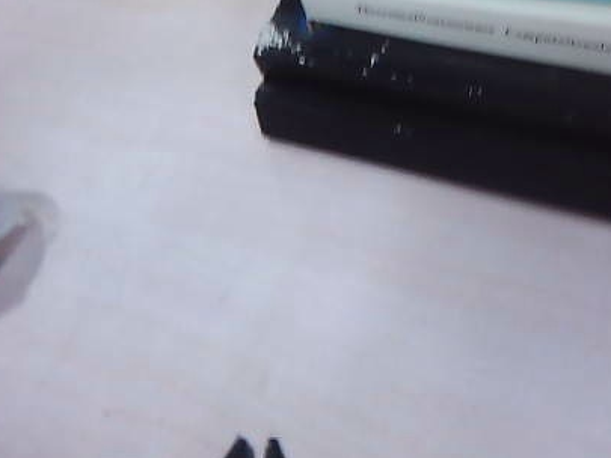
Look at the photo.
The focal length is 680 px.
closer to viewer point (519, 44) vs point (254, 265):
point (519, 44)
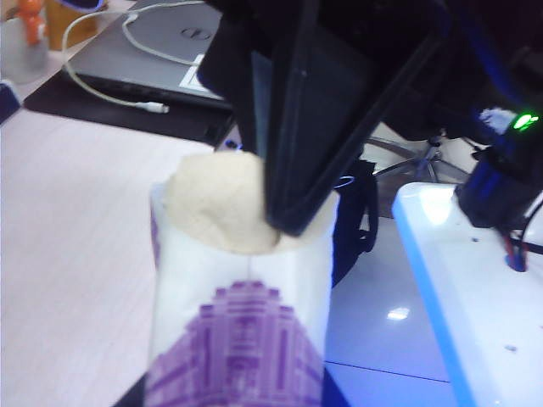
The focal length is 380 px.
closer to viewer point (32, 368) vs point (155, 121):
point (32, 368)
